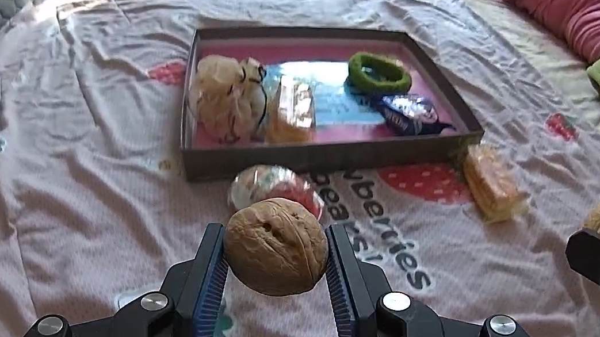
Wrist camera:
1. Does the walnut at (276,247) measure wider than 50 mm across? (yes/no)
no
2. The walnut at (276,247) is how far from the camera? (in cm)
10.1
